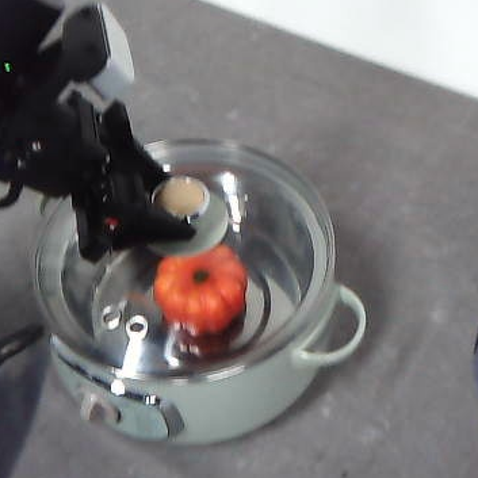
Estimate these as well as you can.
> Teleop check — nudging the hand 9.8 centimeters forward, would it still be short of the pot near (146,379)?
Yes.
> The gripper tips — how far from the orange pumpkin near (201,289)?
Approximately 38.0 centimeters.
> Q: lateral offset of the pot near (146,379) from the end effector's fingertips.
8.0 centimeters left.
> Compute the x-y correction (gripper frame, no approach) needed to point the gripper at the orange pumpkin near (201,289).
5.2 centimeters left and 16.3 centimeters down.
